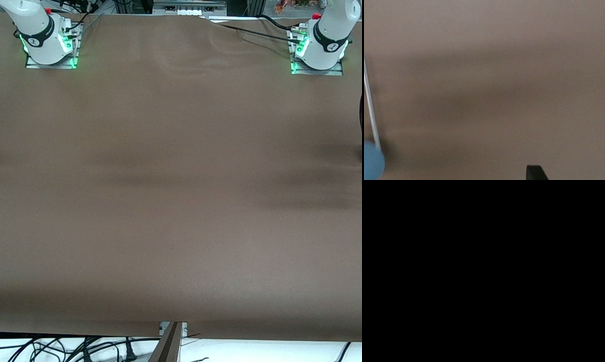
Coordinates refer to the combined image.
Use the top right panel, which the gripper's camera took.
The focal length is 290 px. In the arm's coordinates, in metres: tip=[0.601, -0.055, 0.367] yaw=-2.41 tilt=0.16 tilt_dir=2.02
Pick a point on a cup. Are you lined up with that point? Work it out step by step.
Cup: pixel (371, 160)
Spot straight below the gripper: (463, 47)
Error right in the picture ≈ -0.164 m
Error up in the picture ≈ -0.185 m
Picture right, in the arm's axes = (cos(yaw), sin(yaw)) = (cos(-2.41), sin(-2.41)) = (-0.744, -0.668)
Picture up, in the arm's axes = (-sin(yaw), cos(yaw)) = (0.668, -0.744)
Move = error right * picture right + error up * picture up = -0.164 * (-0.744, -0.668) + (-0.185) * (0.668, -0.744) = (-0.002, 0.247) m
Goal = tip + move = (0.601, -0.055) + (-0.002, 0.247) = (0.599, 0.192) m
Distance to move = sqrt((-0.002)^2 + 0.247^2) = 0.247 m
Lined up (within 0.02 m)? 0.247 >= 0.02, so no
